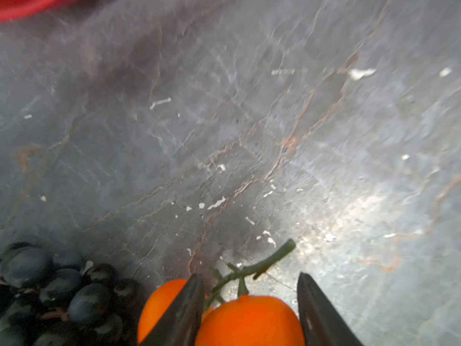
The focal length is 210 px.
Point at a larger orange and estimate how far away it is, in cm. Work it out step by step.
Location: (252, 320)
Endpoints: (203, 320), (298, 320)
Span in pixels = 298 - 203 = 95 px
True span ≈ 3.8 cm
Depth = focal length × true span / span in pixels = 210 × 3.8 / 95 = 8.4 cm
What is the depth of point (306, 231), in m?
0.138
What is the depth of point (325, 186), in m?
0.138
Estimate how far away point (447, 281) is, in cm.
13.7
